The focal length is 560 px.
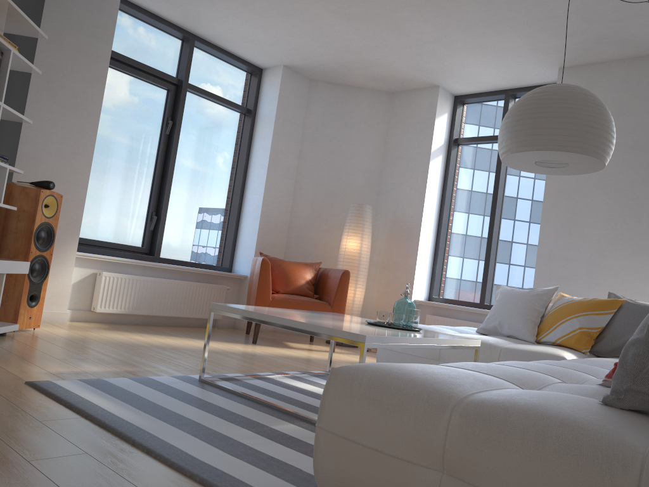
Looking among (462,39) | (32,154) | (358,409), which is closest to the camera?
(358,409)

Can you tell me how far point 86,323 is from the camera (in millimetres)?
4912

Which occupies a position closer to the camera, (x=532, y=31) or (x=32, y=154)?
(x=32, y=154)

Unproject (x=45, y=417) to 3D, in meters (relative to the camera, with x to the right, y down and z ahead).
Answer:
(-1.04, 0.65, 2.09)

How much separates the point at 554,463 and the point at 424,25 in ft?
14.6

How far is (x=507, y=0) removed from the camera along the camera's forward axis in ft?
14.3

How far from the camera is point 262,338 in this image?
561cm

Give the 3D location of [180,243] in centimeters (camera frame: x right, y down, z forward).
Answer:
(-154, 0, 602)

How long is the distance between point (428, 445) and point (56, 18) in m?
4.55

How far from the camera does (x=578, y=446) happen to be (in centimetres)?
117

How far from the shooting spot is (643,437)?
1.17 meters

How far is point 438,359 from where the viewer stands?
149 inches

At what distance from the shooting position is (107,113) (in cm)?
533

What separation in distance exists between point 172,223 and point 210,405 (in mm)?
3646

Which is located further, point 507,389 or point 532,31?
point 532,31

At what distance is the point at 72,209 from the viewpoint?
4.67 metres

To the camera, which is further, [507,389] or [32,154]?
[32,154]

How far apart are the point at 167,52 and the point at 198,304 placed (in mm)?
2590

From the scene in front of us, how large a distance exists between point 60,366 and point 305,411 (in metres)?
1.35

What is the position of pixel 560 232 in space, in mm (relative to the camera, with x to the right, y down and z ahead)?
(2175, -102, 5178)

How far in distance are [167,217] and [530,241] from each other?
149 inches

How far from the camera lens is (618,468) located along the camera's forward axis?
1.11 metres

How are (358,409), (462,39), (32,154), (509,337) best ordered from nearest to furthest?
(358,409) → (509,337) → (32,154) → (462,39)
